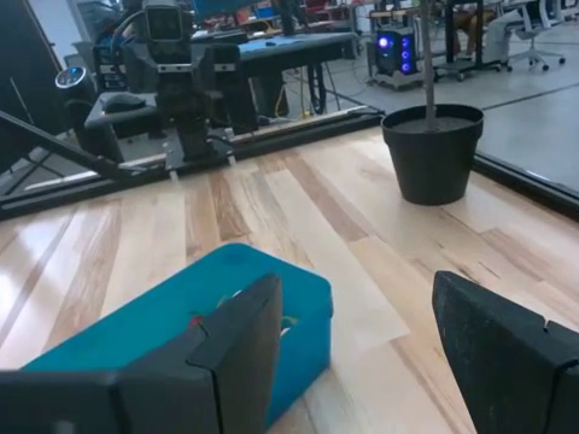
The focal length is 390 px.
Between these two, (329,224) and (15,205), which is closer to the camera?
(329,224)

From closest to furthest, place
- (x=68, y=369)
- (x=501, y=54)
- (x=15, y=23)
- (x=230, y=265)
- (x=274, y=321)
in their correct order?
(x=274, y=321)
(x=68, y=369)
(x=230, y=265)
(x=15, y=23)
(x=501, y=54)

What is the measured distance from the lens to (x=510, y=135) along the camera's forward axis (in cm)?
276.0

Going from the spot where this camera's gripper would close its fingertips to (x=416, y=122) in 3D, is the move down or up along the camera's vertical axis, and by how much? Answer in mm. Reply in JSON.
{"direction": "up", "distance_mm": 143}

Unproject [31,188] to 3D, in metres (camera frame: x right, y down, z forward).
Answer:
(-0.468, -0.052, 0.750)

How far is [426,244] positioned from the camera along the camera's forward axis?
40.8 cm

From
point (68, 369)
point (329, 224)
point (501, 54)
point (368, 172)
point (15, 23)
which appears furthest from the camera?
point (501, 54)

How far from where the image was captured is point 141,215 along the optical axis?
0.61 meters

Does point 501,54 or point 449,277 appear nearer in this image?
point 449,277

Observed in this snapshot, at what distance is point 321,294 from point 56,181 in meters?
0.68

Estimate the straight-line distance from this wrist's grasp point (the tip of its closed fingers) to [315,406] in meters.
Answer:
0.20

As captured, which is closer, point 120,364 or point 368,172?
point 120,364

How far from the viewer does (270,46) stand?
1142 mm

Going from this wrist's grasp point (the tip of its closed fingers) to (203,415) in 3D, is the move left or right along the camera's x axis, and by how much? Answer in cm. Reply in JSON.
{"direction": "left", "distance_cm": 3.1}

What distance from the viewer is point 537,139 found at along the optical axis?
103.58 inches

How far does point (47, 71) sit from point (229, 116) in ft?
10.80

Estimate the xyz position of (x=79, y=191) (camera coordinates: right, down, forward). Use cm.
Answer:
(-36.6, -4.5, 71.2)

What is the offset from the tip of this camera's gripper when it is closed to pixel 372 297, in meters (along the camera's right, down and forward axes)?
(0.057, 0.055, 0.246)

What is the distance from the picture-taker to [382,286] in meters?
0.36

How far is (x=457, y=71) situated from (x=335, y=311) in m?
4.37

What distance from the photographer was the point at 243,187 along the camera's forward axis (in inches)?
25.11

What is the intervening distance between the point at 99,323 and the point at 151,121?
2.751 feet

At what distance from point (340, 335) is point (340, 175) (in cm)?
33.0

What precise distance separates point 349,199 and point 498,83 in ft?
14.16

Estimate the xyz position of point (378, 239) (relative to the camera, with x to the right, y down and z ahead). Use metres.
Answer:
(0.100, 0.025, 0.435)

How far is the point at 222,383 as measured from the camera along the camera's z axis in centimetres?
6.1

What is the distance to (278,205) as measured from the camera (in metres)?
0.56
